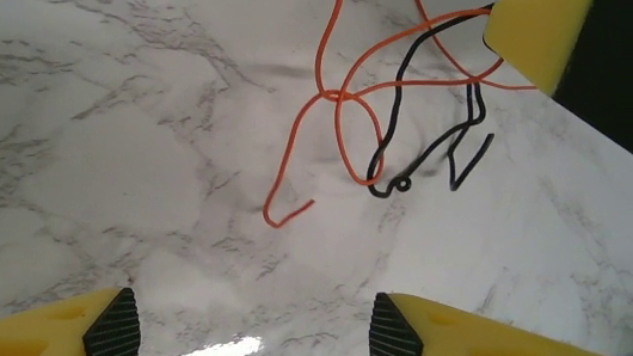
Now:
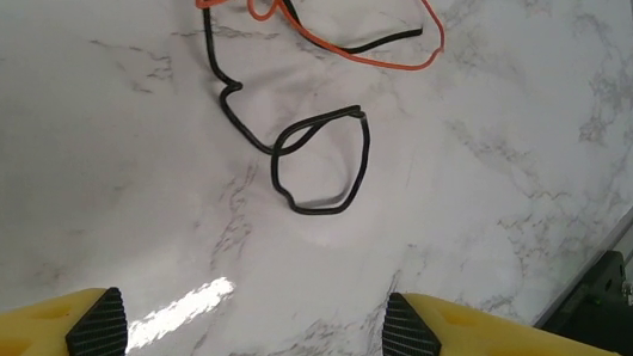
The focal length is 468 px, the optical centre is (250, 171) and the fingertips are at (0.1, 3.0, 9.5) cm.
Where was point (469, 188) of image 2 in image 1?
[551, 237]
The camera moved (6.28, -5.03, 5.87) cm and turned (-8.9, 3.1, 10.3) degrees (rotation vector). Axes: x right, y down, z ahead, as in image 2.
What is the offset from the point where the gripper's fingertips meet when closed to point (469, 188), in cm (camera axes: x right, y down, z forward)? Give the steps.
Match in image 1: (551, 237)
Lens distortion: small
Without the rotation = (551, 237) rotated by (8.9, -3.1, -10.3) degrees = (516, 113)
Shift in y = 113 − 188 = -75 px
Pixels from centre = 113 − 171 = -58 px
Depth = (focal length × move down − pixels from centre × move ahead) ÷ shift = (468 × (-5.03) − (-58) × 5.87) ÷ (-75) = (-2354.04 − (-340.46)) ÷ (-75) = -2013.58 ÷ (-75) = 26.8 cm
Right of the camera ≈ 12.7 cm
Down from the camera ≈ 1.0 cm
Offset = (right, down, depth) − fingertips = (12.7, 1.0, 26.8) − (0.1, 3.0, 9.5) = (12.6, -2.0, 17.3) cm
Between the fingers? no
